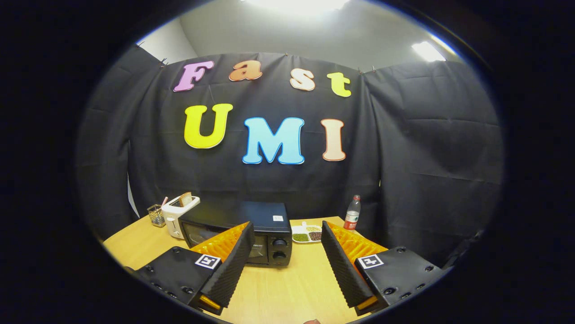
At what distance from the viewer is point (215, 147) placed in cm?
78.0

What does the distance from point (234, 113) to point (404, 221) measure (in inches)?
49.94

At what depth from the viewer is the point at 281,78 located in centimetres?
87.1

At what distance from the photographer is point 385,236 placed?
0.697 m

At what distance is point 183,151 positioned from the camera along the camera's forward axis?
2.393ft

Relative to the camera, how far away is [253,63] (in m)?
0.828

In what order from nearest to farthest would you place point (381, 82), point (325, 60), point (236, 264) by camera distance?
point (236, 264), point (381, 82), point (325, 60)

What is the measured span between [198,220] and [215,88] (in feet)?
3.112

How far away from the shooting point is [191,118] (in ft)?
2.417

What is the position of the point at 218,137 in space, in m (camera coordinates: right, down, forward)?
(-0.430, -0.210, 0.785)

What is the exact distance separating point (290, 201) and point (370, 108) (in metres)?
1.000

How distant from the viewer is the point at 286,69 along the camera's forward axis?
2.890 feet

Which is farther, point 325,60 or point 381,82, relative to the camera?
point 325,60

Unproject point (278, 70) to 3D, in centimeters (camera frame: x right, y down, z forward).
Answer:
(-9.4, -82.7, 86.7)

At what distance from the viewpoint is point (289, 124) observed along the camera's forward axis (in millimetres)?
872

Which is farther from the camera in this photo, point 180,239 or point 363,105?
point 363,105

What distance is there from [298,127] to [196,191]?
78.4 cm

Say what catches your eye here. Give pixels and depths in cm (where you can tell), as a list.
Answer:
- black toaster oven (268,217): 41.1 cm
- wooden table (287,283)
- white pop-up toaster (179,212): 40.4 cm
- clear water bottle (352,213)
- small wire basket (156,214)
- white divided plate (306,234): 56.3 cm
